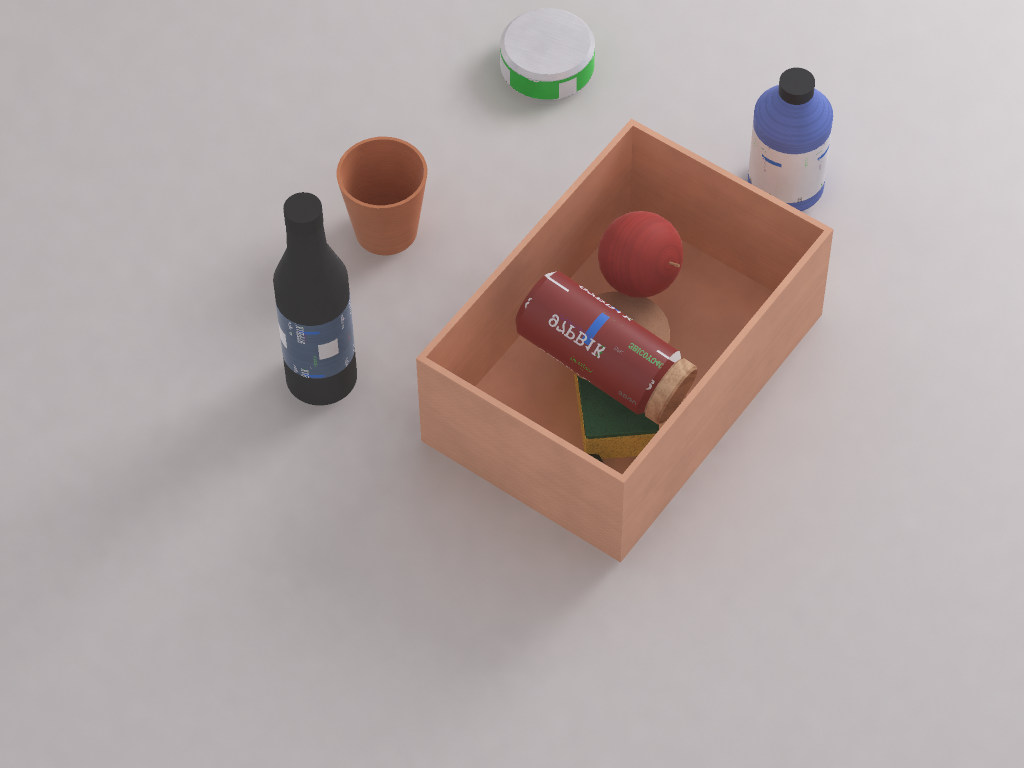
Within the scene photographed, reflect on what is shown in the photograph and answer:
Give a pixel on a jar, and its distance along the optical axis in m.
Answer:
(605,347), 2.323 m

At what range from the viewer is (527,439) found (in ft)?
7.514

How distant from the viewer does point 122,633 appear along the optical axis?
231.0 centimetres

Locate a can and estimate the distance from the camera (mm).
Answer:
(547,54), 2596 mm

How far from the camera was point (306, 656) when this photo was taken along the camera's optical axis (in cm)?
229.6

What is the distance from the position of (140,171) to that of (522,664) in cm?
59.7

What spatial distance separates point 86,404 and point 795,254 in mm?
603

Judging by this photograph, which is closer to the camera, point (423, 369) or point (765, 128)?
point (423, 369)

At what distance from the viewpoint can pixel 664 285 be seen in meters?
2.400

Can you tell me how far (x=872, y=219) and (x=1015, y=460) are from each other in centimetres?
26.8

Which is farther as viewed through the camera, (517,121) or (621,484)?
(517,121)

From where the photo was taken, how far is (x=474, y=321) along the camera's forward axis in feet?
7.743

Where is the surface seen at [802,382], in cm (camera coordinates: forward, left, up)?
(243.8, -24.3, 0.1)

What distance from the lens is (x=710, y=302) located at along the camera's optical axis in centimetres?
248.1

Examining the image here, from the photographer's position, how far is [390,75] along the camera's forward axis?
2629 millimetres

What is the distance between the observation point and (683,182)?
2.454 metres

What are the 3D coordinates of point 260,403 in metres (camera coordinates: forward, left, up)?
(2.431, 0.210, -0.016)

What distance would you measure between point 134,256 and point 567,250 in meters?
0.377
